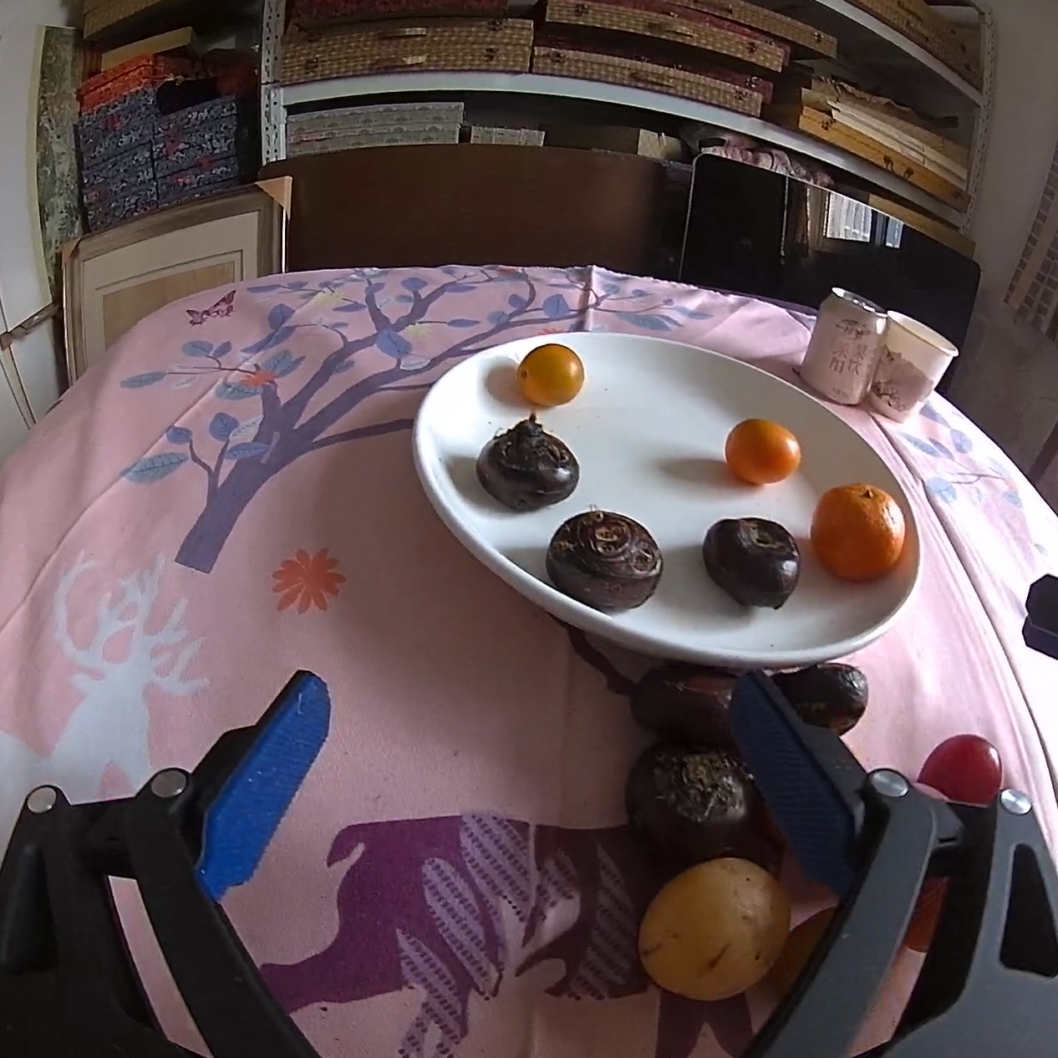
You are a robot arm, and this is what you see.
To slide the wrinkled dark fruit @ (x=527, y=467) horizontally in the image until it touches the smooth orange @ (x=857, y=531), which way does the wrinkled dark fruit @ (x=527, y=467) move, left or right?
right
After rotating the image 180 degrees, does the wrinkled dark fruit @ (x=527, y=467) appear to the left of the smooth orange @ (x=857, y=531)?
no
